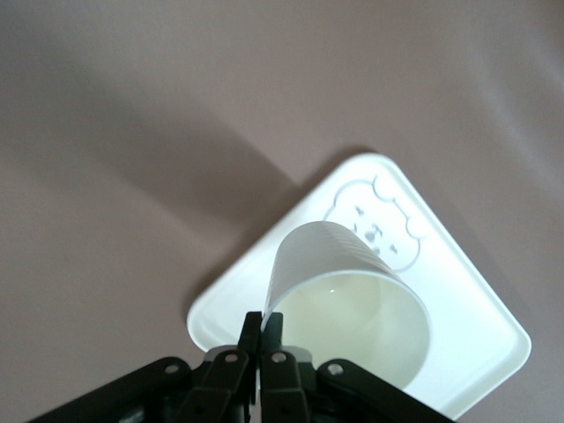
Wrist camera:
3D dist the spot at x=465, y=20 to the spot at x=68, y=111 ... 0.292 meters
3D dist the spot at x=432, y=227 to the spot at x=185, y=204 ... 0.210 meters
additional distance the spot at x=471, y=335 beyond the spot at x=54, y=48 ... 0.132 meters
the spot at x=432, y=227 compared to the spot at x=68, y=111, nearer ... the spot at x=68, y=111
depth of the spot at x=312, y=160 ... 0.266 meters
